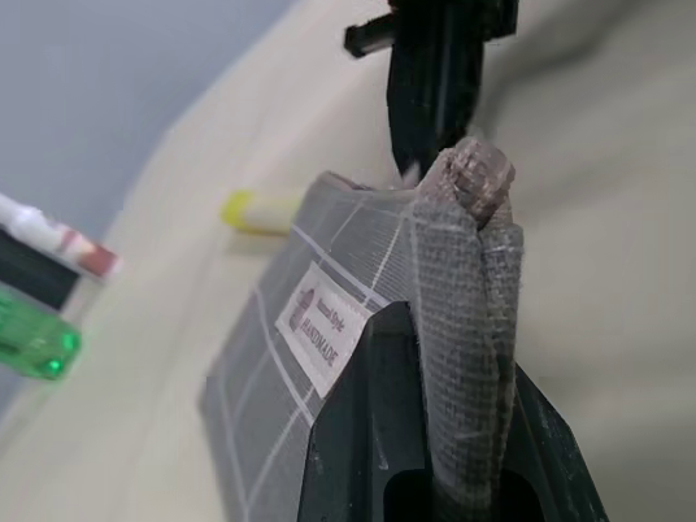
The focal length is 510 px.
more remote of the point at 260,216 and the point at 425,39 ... the point at 260,216
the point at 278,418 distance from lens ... 0.162 m
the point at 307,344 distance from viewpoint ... 0.163 m
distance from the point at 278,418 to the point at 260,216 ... 0.173 m
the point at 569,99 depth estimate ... 0.188 m
